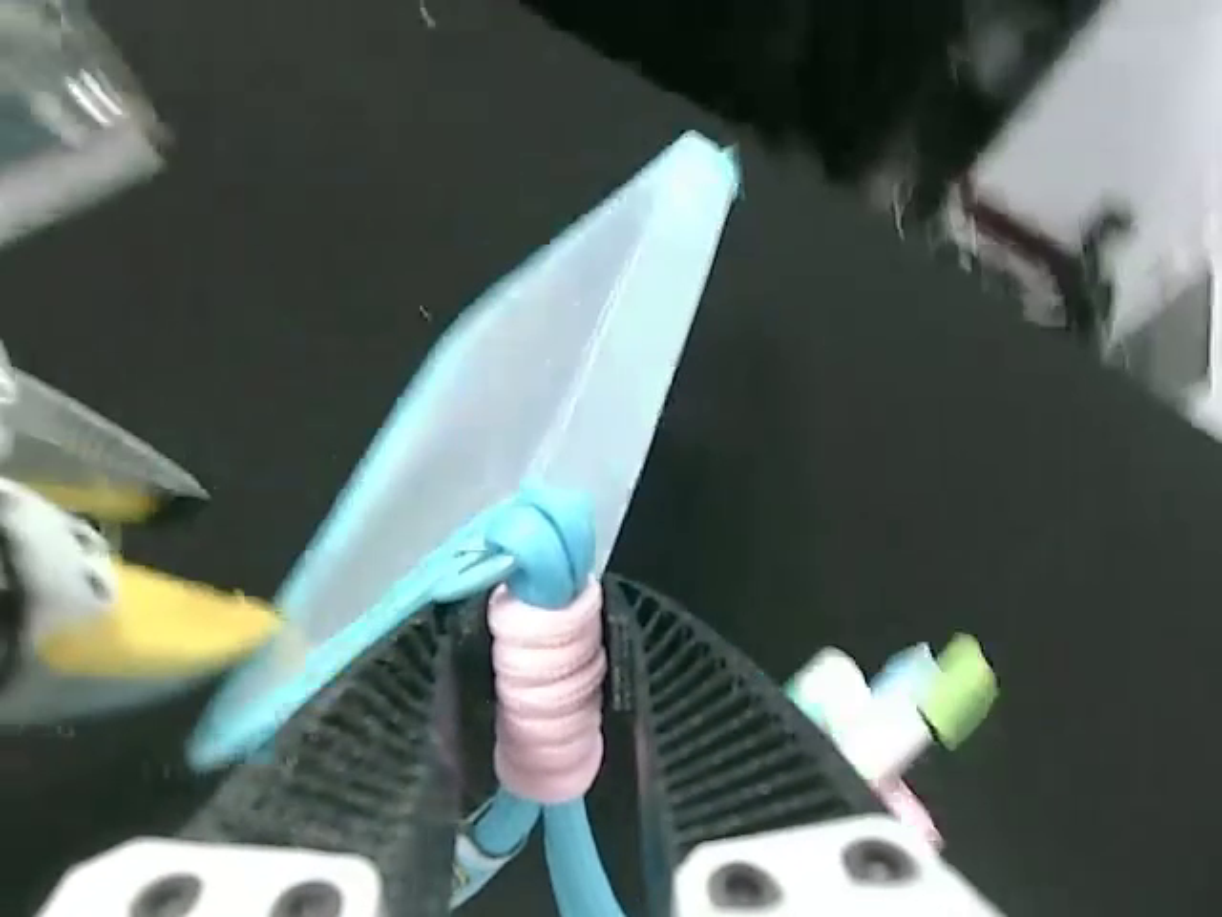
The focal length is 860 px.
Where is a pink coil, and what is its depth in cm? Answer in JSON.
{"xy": [548, 658], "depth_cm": 12.1}
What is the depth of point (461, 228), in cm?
36.8
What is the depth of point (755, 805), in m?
0.082
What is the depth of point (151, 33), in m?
0.372
